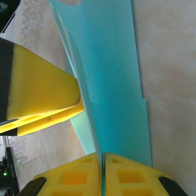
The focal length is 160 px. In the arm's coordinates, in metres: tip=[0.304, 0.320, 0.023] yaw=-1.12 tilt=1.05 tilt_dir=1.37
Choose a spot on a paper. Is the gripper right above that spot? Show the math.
Paper: at (108, 73)
Where the gripper would land: (119, 157)
Error right in the picture ≈ -0.004 m
Error up in the picture ≈ 0.053 m
Picture right, in the arm's axes = (cos(yaw), sin(yaw)) = (cos(-1.12), sin(-1.12)) = (0.436, -0.900)
Picture up, in the arm's axes = (-sin(yaw), cos(yaw)) = (0.900, 0.436)
Move = error right × picture right + error up × picture up = -0.004 × (0.436, -0.900) + 0.053 × (0.900, 0.436) = (0.046, 0.027) m
New position = tip + move = (0.304, 0.320) + (0.046, 0.027) = (0.350, 0.347) m
Length of the move = √(0.046² + 0.027²) = 0.053 m
Lined up (within 0.02 m)? 0.053 ≥ 0.02, so no
